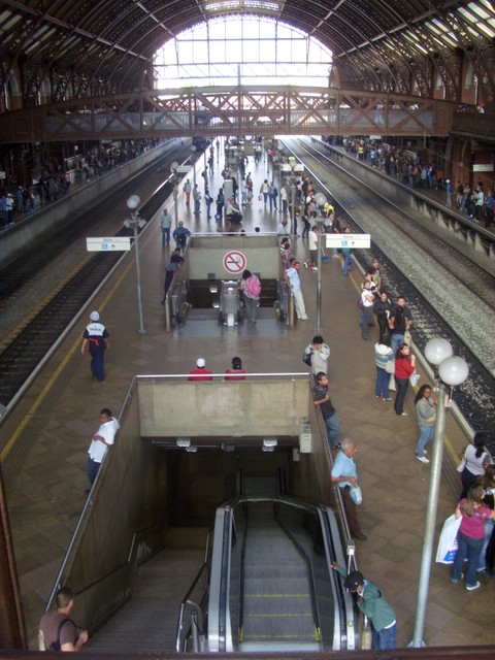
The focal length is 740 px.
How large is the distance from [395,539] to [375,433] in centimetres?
309

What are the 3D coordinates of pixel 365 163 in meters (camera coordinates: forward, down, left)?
(56.44, -12.72, -9.02)

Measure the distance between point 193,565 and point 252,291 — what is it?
7531 millimetres

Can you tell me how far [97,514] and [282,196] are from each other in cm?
2798

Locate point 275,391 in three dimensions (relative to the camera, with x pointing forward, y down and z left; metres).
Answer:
(14.33, 1.19, -0.55)

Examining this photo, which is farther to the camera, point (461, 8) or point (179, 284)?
point (461, 8)

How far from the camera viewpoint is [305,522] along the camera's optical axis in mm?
10586

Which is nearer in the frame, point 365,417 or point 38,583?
point 38,583

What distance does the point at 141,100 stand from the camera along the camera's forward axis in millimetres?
35938

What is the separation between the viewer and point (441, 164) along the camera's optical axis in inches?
1801

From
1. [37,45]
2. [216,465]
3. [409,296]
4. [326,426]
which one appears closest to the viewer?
[326,426]

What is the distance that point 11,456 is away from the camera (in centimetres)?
1195

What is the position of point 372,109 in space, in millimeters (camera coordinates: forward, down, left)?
(38125, -11363, -6467)

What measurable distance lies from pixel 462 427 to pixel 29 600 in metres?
7.29

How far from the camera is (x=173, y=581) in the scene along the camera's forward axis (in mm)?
12297

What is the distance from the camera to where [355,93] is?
36.4 metres

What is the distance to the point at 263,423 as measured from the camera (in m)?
14.6

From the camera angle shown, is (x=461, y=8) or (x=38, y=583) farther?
(x=461, y=8)

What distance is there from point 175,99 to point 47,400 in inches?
1024

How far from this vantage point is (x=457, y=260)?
26.9m

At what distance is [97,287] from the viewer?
21891 mm

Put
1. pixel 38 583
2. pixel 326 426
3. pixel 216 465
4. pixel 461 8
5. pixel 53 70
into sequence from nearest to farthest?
pixel 38 583, pixel 326 426, pixel 216 465, pixel 461 8, pixel 53 70

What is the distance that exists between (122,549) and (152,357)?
5.23m
